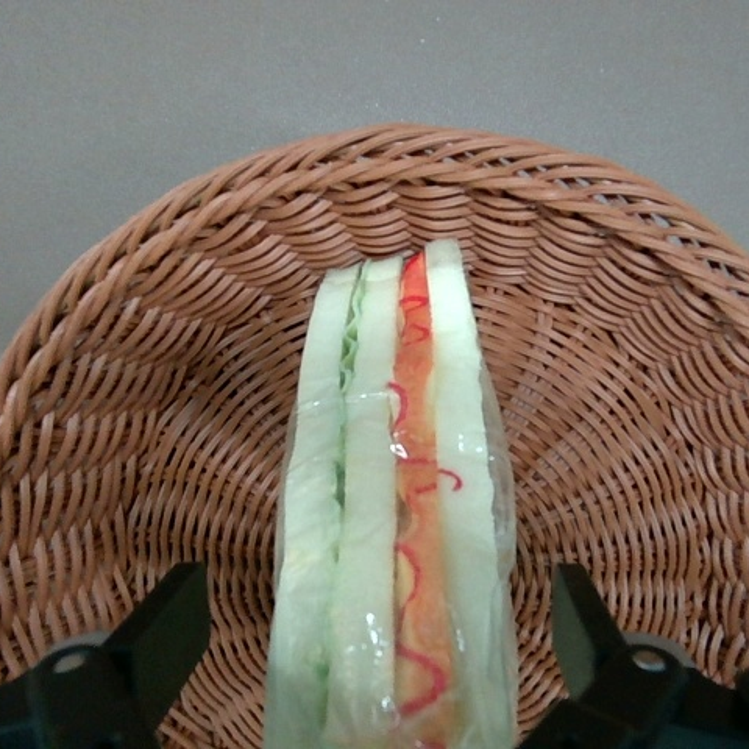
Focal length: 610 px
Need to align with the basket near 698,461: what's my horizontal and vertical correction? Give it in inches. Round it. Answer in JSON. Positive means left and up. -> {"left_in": -4, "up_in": 1}
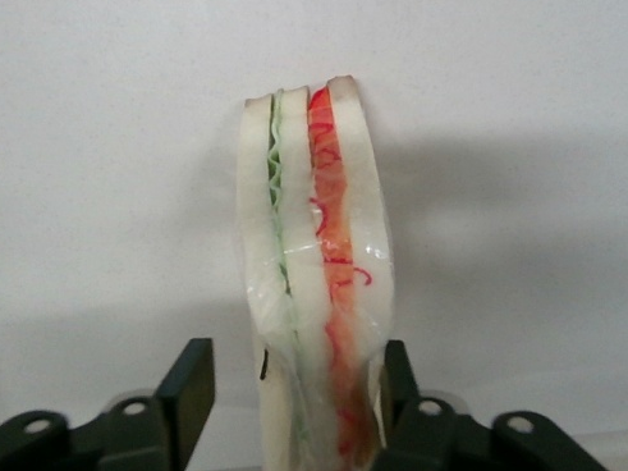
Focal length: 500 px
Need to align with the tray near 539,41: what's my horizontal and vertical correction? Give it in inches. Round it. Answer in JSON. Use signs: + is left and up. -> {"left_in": -4, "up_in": 4}
